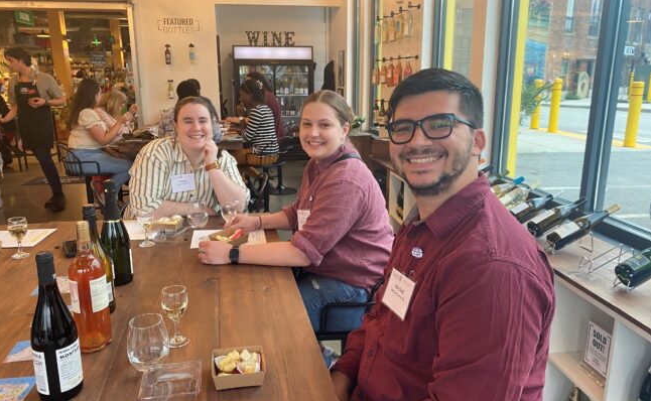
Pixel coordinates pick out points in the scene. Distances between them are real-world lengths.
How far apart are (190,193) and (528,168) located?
2225 mm

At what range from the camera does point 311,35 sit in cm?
924

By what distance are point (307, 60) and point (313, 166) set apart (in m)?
6.97

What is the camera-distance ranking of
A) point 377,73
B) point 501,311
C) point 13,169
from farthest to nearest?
1. point 13,169
2. point 377,73
3. point 501,311

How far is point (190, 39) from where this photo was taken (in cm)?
787

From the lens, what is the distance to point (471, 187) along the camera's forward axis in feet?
3.76

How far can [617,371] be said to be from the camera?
1711mm

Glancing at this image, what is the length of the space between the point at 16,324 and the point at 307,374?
0.87 m

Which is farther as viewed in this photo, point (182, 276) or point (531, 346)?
point (182, 276)

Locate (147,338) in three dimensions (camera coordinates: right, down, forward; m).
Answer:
(-0.41, 0.32, 1.13)

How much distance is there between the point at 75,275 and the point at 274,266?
30.1 inches

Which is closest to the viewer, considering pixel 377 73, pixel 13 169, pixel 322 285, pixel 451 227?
pixel 451 227

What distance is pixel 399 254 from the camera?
1.36m

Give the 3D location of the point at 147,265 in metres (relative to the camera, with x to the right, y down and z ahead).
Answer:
(-0.68, 0.25, 1.88)

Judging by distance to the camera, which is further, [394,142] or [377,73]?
[377,73]

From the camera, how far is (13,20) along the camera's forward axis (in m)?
10.8

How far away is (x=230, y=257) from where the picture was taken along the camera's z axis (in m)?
1.88

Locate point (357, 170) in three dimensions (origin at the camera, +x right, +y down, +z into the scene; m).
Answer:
(0.13, -0.12, 2.07)

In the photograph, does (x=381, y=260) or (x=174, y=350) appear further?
(x=381, y=260)

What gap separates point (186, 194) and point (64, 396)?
1.74 metres

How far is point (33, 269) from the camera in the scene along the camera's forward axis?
1813mm

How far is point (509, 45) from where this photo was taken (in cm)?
334

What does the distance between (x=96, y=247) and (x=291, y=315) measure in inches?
25.3
